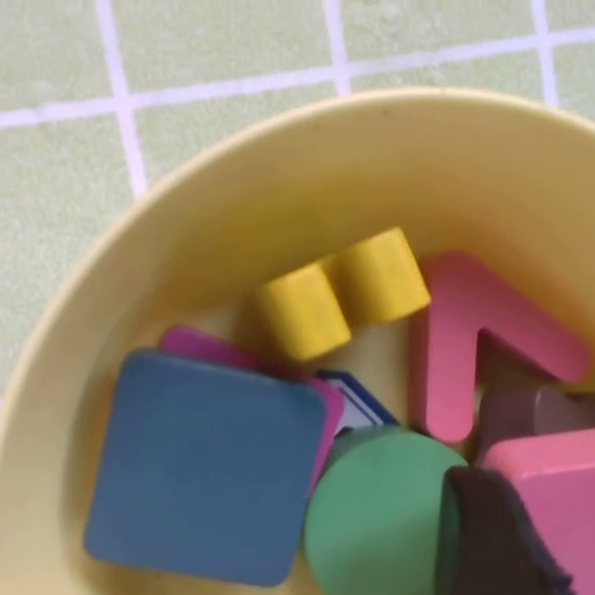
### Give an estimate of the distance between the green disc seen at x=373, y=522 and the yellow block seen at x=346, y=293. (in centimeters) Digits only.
4.1

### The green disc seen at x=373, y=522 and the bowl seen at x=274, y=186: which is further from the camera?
green disc

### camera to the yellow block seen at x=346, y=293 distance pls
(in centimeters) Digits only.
12.9

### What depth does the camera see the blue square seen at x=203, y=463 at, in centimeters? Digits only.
12.9

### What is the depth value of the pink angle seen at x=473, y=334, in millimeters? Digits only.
150

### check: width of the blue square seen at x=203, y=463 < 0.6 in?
no

